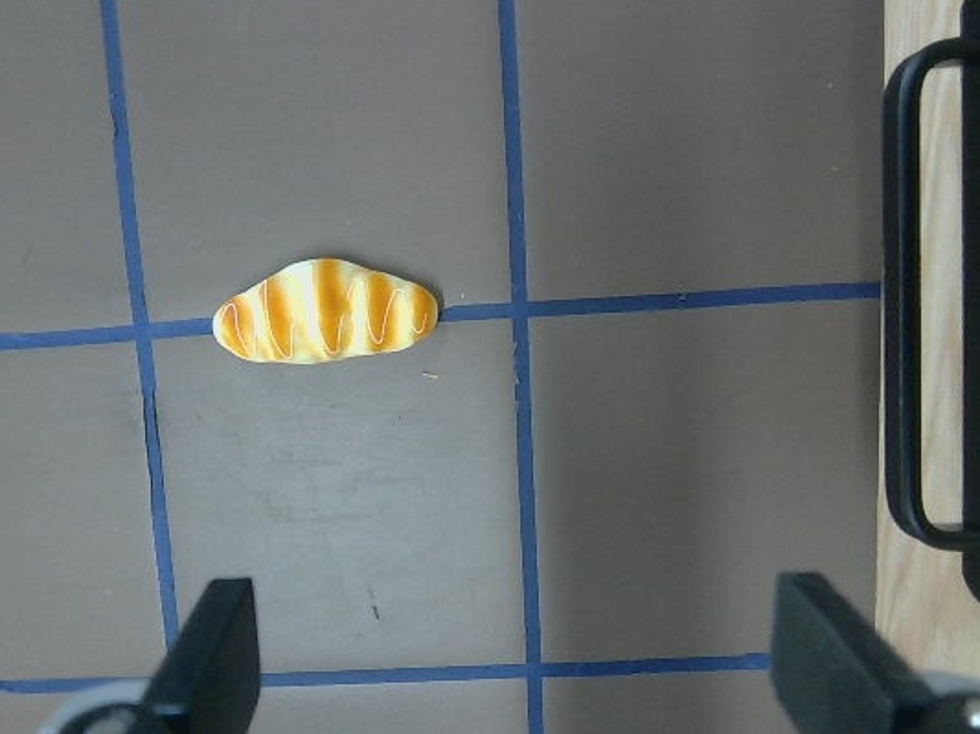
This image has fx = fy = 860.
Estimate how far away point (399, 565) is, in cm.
56.1
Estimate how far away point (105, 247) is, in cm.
53.8
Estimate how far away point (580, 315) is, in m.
0.533
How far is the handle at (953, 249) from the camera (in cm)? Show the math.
Real span ≈ 18.1 cm
Edge pixels: (953, 39), (953, 549)
Span in pixels = 549 - 39 = 510 px
Distance = focal length · real span / span in pixels = 860 · 18.1 / 510 = 30.5 cm
